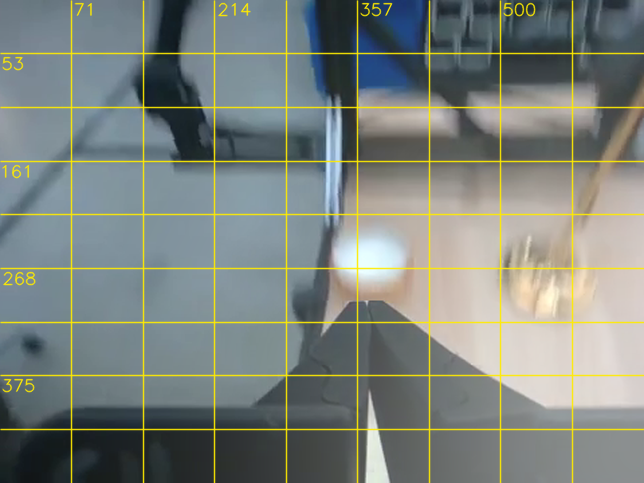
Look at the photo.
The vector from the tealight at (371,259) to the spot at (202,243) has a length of 138.7 cm.
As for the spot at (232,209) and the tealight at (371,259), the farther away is the spot at (232,209).
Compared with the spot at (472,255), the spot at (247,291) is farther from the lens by 110.5 cm.
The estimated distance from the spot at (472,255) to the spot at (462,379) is 28.7 cm.
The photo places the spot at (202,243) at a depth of 160.7 cm.
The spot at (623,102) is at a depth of 53.6 cm.
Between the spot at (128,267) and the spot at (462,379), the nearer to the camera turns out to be the spot at (462,379).
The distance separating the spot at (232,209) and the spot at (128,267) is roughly 44.1 cm.
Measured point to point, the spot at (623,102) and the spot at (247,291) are 114.9 cm apart.
